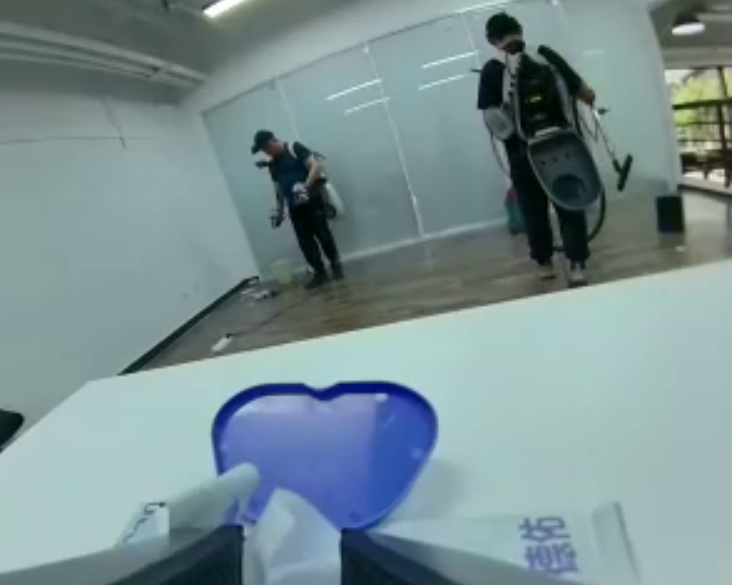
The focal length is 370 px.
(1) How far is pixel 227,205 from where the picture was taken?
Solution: Approximately 4.748 m
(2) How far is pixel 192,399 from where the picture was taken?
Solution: Approximately 0.315 m
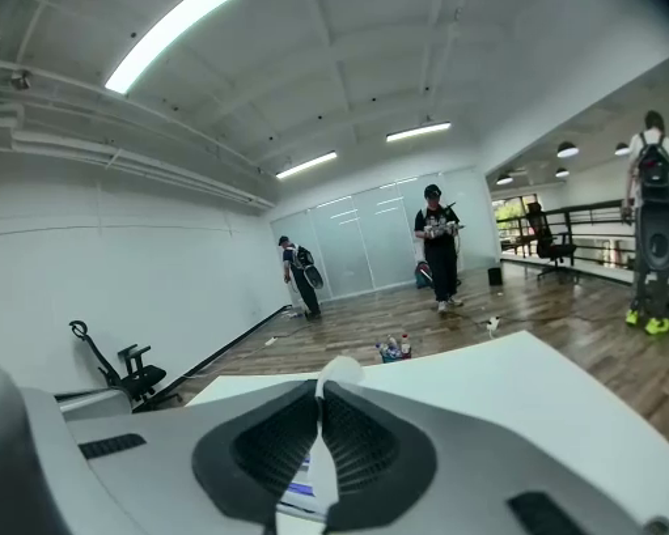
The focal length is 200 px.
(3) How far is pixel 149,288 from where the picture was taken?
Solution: Approximately 1.880 m
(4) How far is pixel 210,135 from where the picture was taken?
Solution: Approximately 2.826 m
